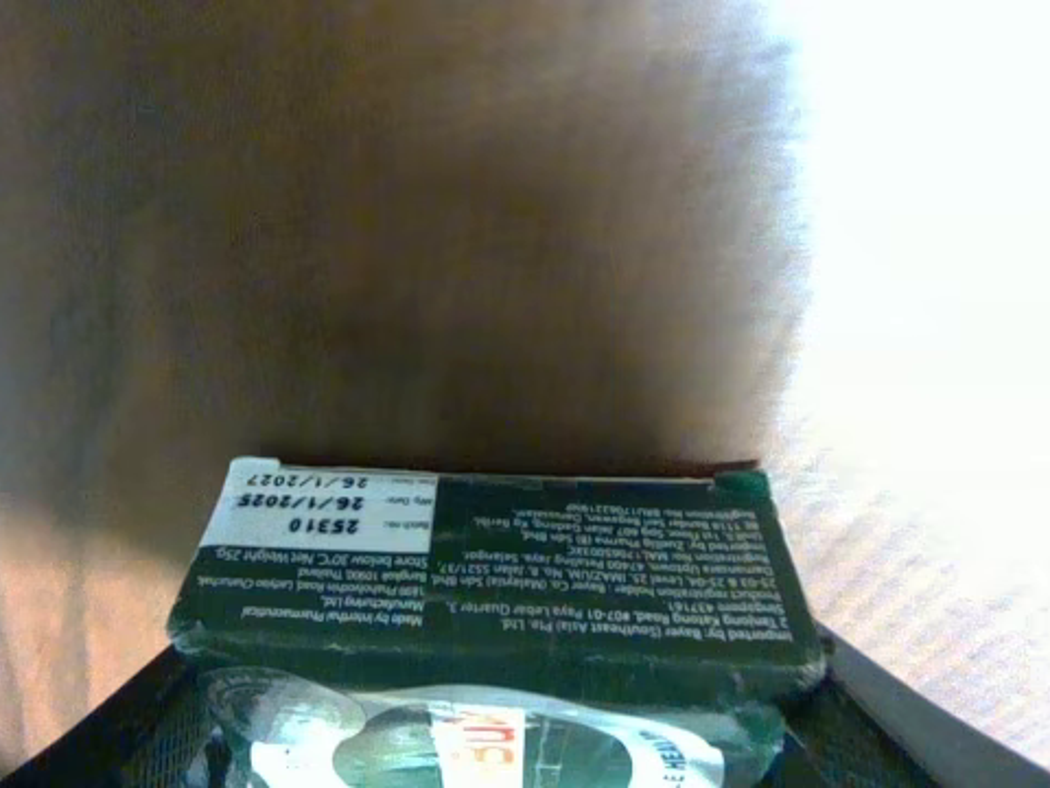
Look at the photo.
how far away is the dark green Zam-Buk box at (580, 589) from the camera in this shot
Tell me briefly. The distance between the lens and the dark green Zam-Buk box at (580, 589) is 70 mm.
